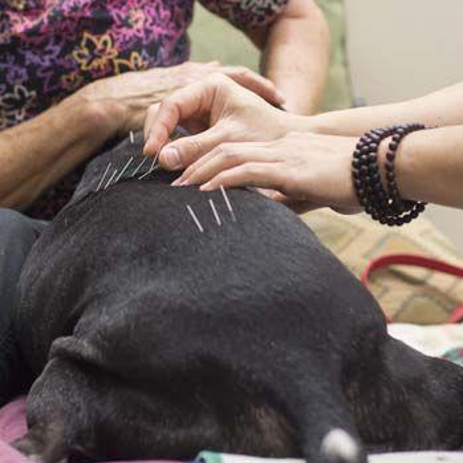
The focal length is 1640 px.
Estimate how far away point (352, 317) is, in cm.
115.4
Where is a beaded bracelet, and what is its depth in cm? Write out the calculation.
Position in the image: (373, 177)
Opposite edges: (377, 129), (389, 224)
Size in the image = √((389 - 377)² + (224 - 129)²) = 96 px
Actual size ≈ 7.4 cm
Distance from the camera = focal length × actual size / size in the image = 1640 × 7.4 / 96 = 126.4 cm
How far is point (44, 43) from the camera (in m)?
1.594
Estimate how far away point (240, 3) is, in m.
1.714
